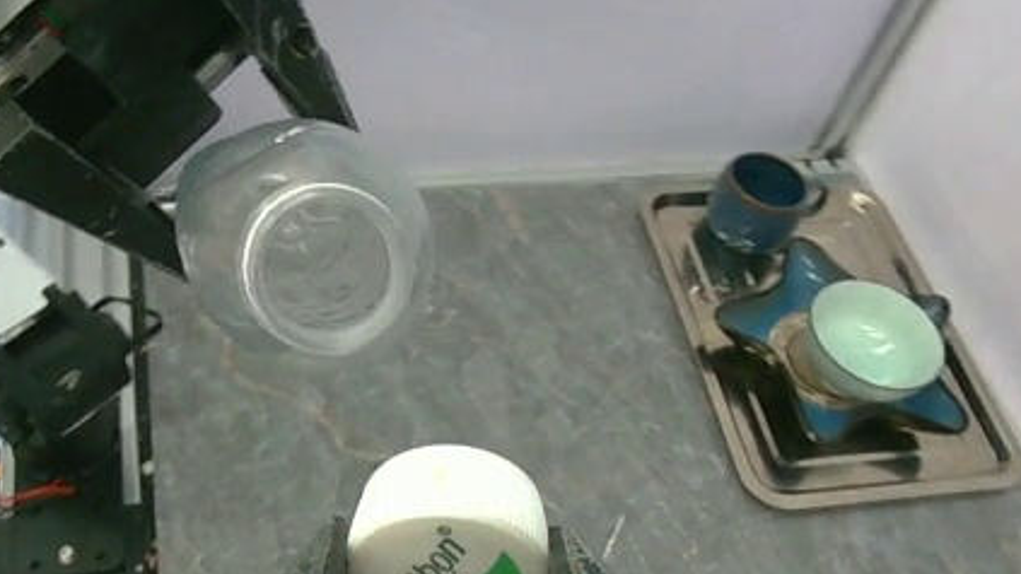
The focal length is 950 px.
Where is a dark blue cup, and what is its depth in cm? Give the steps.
Position in the image: (756, 203)
Edge pixels: (719, 244), (793, 164)
Size in pixels = √((793 − 719)² + (244 − 164)²) = 109 px
True size ≈ 9.4 cm
Depth = focal length × true size ÷ size in pixels = 950 × 9.4 ÷ 109 = 81.9 cm
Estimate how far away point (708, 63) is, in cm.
89.8
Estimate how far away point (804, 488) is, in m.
0.730
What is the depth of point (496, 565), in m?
0.134
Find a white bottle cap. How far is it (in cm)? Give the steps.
Position in the image: (447, 541)
Edge pixels: (348, 545), (546, 545)
Size in pixels = 546 − 348 = 198 px
True size ≈ 2.8 cm
Depth = focal length × true size ÷ size in pixels = 950 × 2.8 ÷ 198 = 13.4 cm
